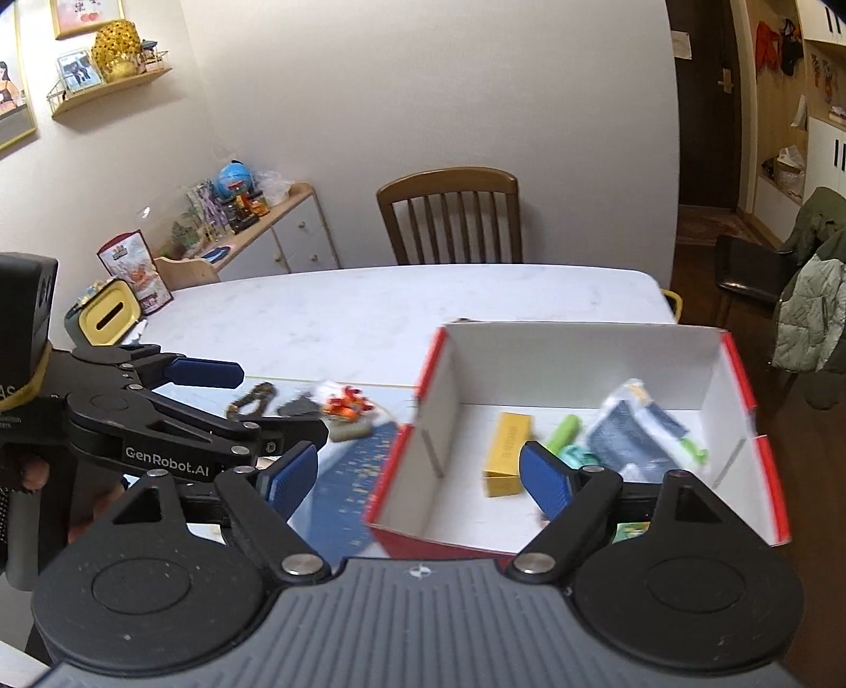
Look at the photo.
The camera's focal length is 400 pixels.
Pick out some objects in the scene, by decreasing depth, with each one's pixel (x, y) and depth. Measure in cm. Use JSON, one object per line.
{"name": "blue globe", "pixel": [236, 172], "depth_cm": 124.1}
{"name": "brown wooden chair", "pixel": [453, 217], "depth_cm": 123.1}
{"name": "yellow black container", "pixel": [103, 316], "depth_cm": 74.2}
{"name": "dark brown bracelet", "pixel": [263, 393], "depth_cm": 51.4}
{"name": "red orange toy", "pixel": [349, 406], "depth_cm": 42.6}
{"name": "green cylindrical object", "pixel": [566, 433], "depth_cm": 35.6}
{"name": "white red box", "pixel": [429, 499], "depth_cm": 33.7}
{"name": "yellow box", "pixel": [501, 471], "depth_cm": 32.3}
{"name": "blue white plastic packet", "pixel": [631, 435], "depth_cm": 30.4}

